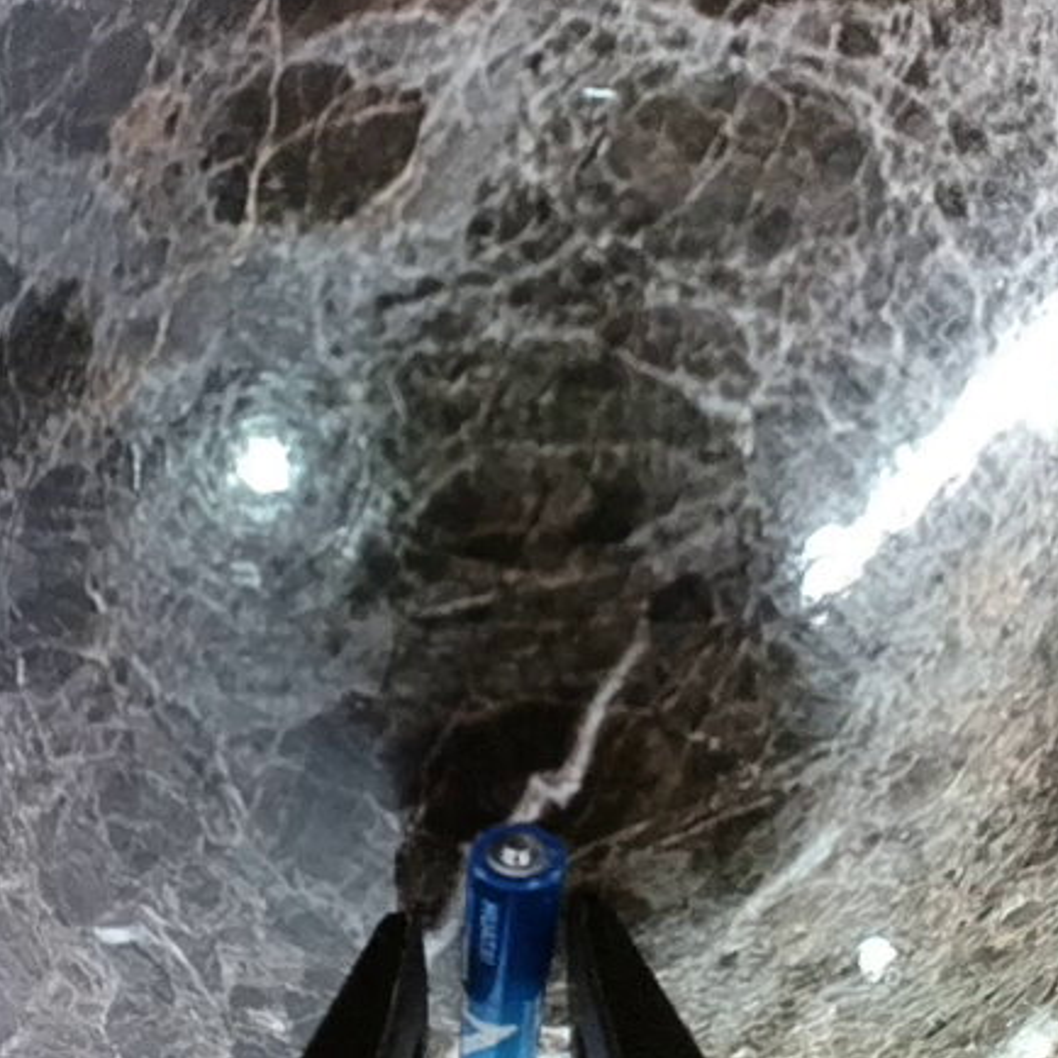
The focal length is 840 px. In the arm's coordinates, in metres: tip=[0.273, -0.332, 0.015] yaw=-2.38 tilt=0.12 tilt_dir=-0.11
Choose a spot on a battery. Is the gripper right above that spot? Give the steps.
Battery: at (518, 861)
Going straight down, the gripper lands at: (499, 944)
Gap right in the image ≈ 0.002 m
Gap up in the image ≈ 0.018 m
Image right, in the arm's axes = (cos(yaw), sin(yaw)) = (cos(-2.38), sin(-2.38)) = (-0.724, -0.690)
Image up, in the arm's axes = (-sin(yaw), cos(yaw)) = (0.690, -0.724)
Move = gap right × image right + gap up × image up = 0.002 × (-0.724, -0.690) + 0.018 × (0.690, -0.724) = (0.011, -0.014) m
New position = tip + move = (0.273, -0.332) + (0.011, -0.014) = (0.284, -0.346) m
Length of the move = √(0.011² + (-0.014)²) = 0.018 m
Lined up (within 0.02 m)? 0.018 < 0.02, so yes
